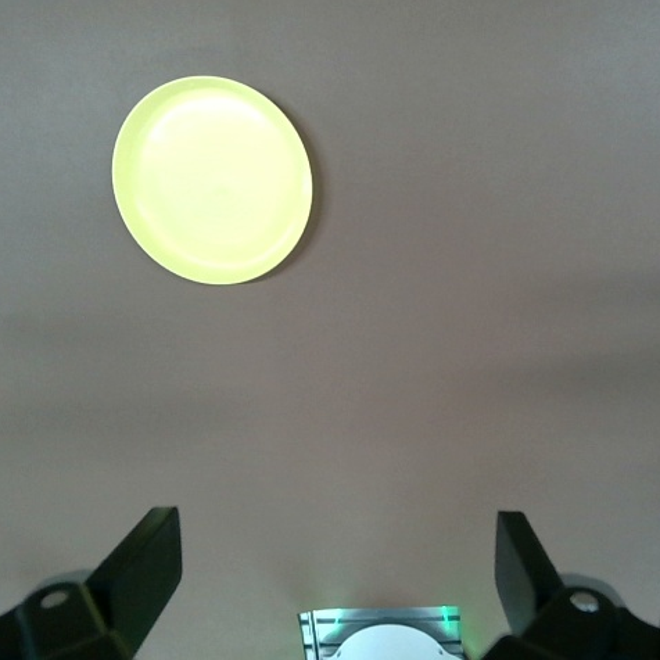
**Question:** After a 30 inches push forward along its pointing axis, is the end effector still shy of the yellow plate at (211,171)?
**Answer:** no

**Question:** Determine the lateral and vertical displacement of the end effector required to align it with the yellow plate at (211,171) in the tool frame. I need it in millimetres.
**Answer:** left by 143 millimetres, up by 168 millimetres

